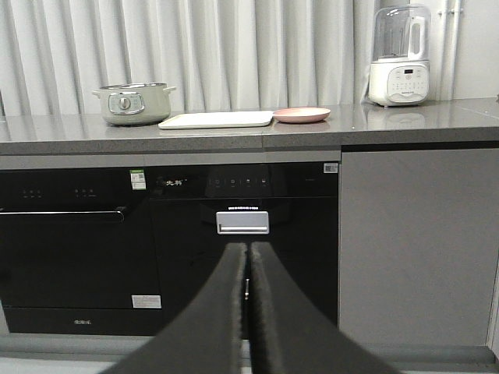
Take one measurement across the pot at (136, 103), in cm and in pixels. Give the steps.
Actual size ≈ 23.6 cm
Endpoints: (100, 105), (169, 102)
Size in the image = √((169 - 100)² + (105 - 102)²) = 69 px
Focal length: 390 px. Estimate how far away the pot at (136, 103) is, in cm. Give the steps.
Distance from the camera = focal length · actual size / size in the image = 390 · 23.6 / 69 = 133.4 cm
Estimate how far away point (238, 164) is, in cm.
115.8
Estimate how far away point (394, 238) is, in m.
1.178
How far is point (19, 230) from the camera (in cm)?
129.2
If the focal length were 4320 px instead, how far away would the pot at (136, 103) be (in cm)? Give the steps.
Distance from the camera = focal length · actual size / size in the image = 4320 · 23.6 / 69 = 1477.6 cm
